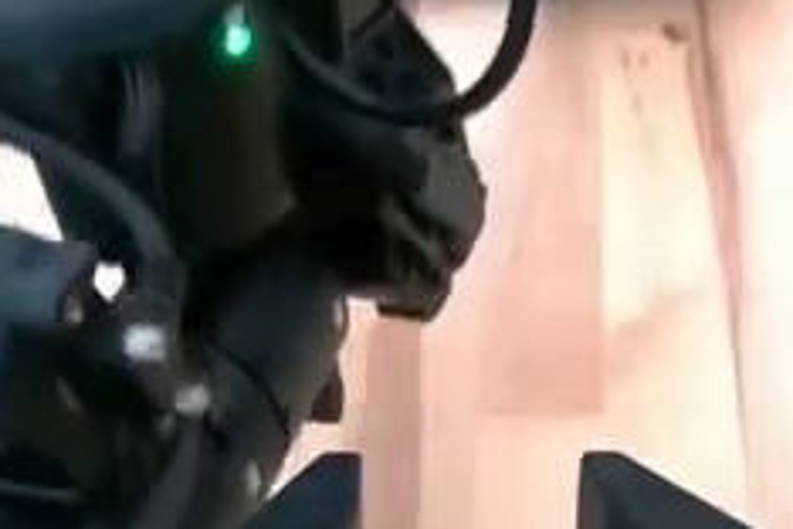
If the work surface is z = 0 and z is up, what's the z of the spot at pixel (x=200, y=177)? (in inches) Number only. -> 7.5
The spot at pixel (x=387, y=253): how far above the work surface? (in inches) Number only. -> 4.9
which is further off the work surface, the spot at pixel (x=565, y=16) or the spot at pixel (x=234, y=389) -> spot at pixel (x=234, y=389)
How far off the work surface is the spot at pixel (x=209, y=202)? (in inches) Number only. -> 7.3
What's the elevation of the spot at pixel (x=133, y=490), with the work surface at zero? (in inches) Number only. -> 6.9
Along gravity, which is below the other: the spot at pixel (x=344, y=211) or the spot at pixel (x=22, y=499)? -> spot at pixel (x=344, y=211)
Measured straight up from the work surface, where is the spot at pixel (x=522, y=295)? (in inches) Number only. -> 0.0
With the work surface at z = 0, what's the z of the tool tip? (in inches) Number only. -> 9.6
